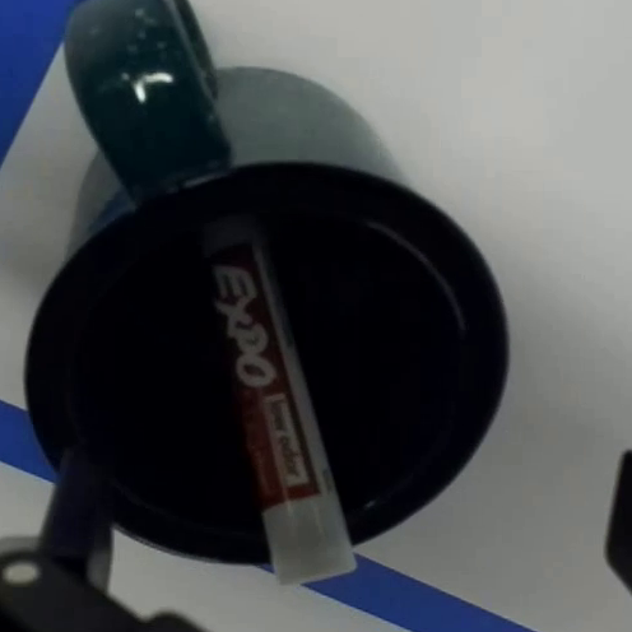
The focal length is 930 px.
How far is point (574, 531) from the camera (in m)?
0.350
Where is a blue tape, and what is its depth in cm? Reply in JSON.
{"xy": [3, 21], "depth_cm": 24.7}
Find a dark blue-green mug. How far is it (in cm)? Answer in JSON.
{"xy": [235, 142], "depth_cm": 18.9}
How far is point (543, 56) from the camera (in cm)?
25.6
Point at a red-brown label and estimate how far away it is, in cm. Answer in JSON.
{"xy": [274, 435], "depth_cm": 21.3}
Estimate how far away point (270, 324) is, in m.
0.222
